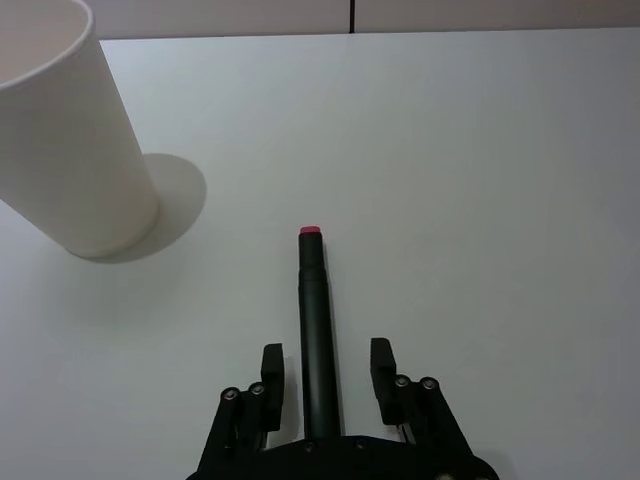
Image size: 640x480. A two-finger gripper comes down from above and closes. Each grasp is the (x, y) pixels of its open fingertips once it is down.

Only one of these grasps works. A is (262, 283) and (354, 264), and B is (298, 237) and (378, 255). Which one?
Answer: A

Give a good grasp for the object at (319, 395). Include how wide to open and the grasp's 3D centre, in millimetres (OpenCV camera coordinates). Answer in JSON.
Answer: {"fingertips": [[279, 324], [351, 319]], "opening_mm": 39, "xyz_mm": [-1, 44, 211]}

